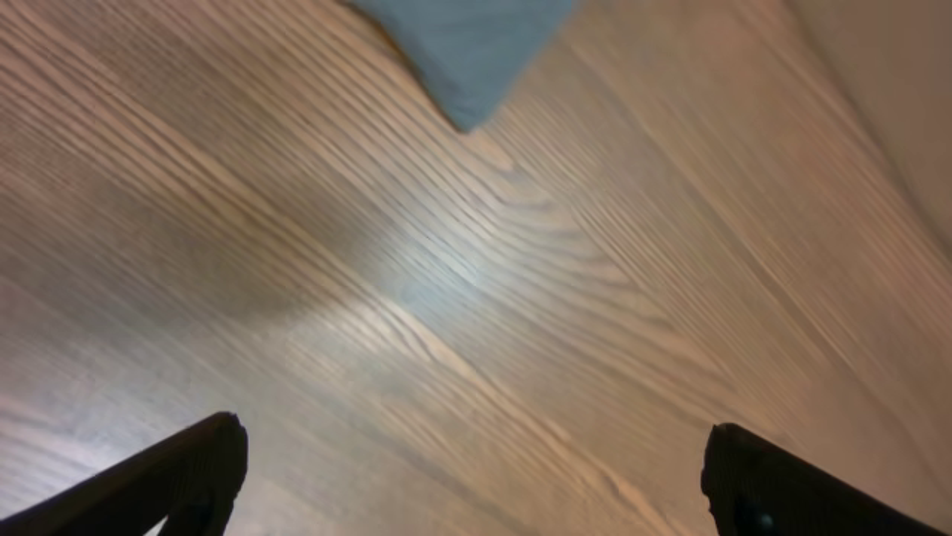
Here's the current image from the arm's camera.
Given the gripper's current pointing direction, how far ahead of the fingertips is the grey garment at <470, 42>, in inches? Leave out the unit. 9.4
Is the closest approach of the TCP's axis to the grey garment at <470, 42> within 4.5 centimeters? no
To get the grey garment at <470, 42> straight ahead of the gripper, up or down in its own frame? up
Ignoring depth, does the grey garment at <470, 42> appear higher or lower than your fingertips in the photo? higher
